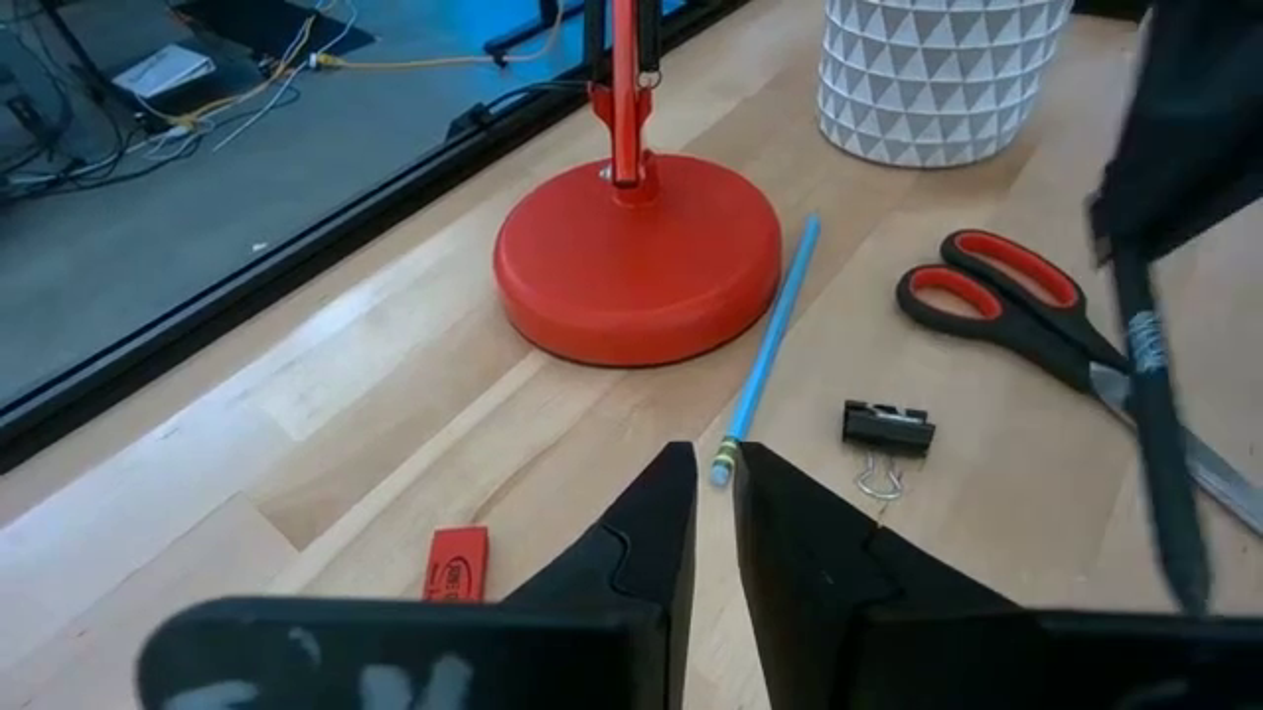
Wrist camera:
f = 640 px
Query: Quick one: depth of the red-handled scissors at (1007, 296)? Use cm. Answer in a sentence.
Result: The estimated depth of the red-handled scissors at (1007, 296) from the camera is 29.2 centimeters.
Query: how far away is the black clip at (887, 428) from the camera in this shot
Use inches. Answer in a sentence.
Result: Seen from the camera, the black clip at (887, 428) lies at a depth of 9.7 inches.
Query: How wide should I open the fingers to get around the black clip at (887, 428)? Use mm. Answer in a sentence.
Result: The true width of the black clip at (887, 428) is 19 millimeters.
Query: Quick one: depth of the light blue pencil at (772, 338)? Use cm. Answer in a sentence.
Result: The light blue pencil at (772, 338) is at a depth of 28.9 centimeters.
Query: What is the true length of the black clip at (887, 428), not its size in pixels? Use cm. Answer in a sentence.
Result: At its longest, the black clip at (887, 428) measures roughly 3.3 centimeters.
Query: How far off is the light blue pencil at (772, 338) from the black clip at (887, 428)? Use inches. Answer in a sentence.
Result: The direct distance between the black clip at (887, 428) and the light blue pencil at (772, 338) works out to 2.6 inches.
